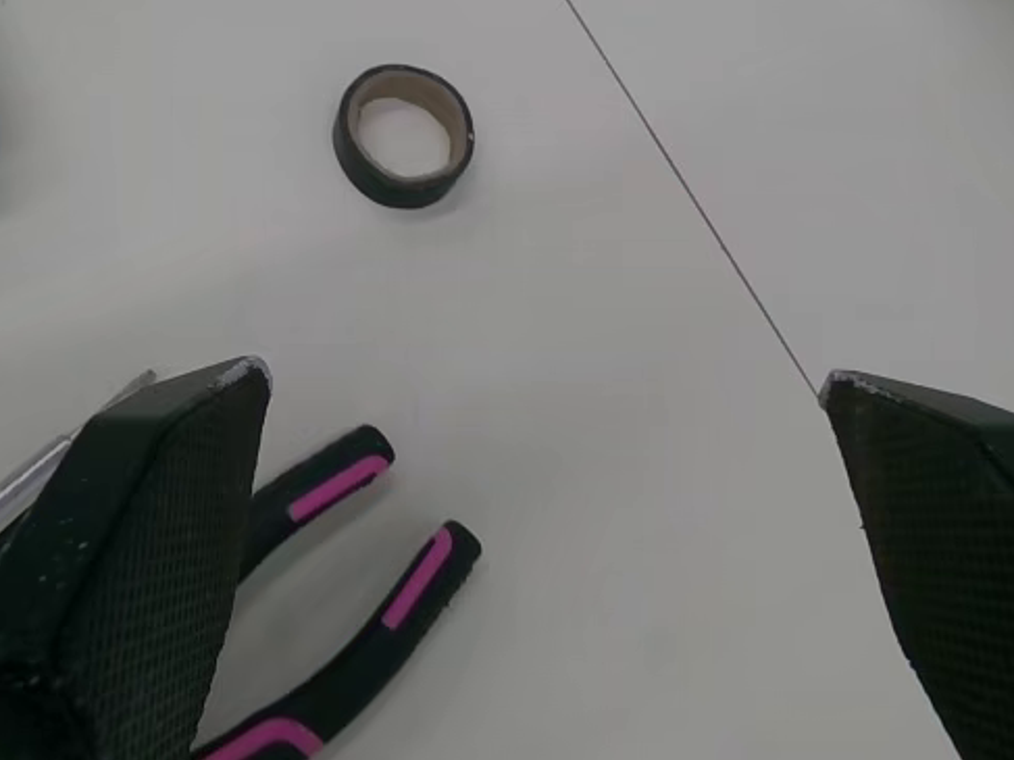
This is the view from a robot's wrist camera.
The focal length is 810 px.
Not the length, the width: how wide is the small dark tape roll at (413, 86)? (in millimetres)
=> 41 millimetres
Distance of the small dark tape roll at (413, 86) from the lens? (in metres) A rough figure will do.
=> 0.24 metres
